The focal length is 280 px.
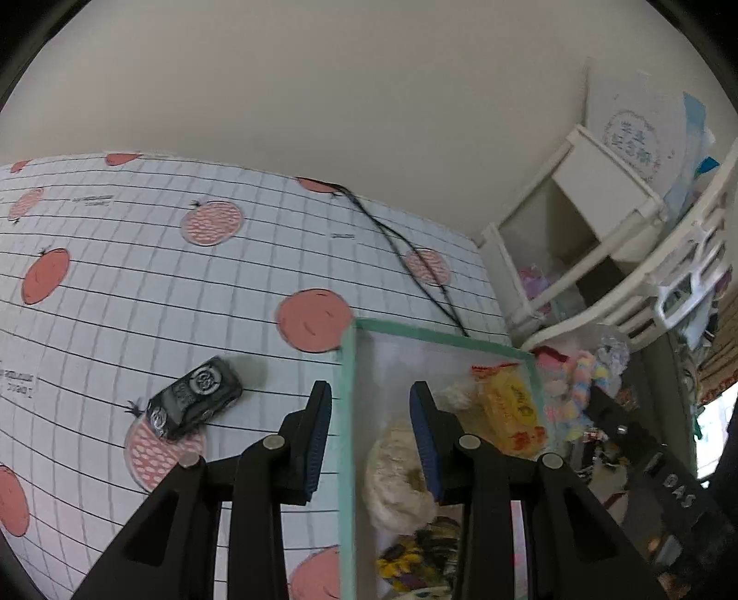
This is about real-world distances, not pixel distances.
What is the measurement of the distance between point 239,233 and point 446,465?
0.27 metres

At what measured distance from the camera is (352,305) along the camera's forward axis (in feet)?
0.88

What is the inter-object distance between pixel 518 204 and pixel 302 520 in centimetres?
56.1

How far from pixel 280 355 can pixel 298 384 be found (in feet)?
0.09

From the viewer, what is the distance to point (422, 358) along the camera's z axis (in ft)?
0.85

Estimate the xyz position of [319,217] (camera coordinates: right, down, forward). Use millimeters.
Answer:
(-55, -115, 310)

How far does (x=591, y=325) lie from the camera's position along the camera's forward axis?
0.30 m

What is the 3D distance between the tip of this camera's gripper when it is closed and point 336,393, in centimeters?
9.3

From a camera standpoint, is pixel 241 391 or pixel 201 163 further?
pixel 201 163

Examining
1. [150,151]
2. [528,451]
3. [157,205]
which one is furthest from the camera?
[150,151]

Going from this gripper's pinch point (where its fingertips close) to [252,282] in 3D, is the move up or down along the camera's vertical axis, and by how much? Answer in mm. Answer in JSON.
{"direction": "up", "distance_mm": 65}

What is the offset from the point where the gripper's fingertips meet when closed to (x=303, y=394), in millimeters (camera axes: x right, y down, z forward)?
(-48, 24, 75)

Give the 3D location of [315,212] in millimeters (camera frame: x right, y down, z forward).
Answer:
(-61, -121, 310)

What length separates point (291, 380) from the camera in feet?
0.68

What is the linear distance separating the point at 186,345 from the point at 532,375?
0.35 meters

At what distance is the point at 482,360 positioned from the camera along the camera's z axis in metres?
0.28

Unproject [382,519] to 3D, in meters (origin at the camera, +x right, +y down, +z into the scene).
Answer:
(0.009, 0.131, 0.150)

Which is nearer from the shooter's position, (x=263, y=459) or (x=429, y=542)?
(x=263, y=459)

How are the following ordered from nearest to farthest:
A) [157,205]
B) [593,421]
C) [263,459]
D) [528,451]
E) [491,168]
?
[263,459] → [593,421] → [528,451] → [157,205] → [491,168]

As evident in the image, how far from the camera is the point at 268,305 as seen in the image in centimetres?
22.9

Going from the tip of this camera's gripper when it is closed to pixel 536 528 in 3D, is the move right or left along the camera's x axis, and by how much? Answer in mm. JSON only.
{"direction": "right", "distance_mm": 45}

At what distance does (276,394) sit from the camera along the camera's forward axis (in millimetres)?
196

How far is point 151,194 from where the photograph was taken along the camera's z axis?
0.23m

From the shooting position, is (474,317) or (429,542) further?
(474,317)

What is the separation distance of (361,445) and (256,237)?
0.701 ft

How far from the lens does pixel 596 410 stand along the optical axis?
0.395 ft

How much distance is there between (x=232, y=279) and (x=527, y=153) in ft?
1.56
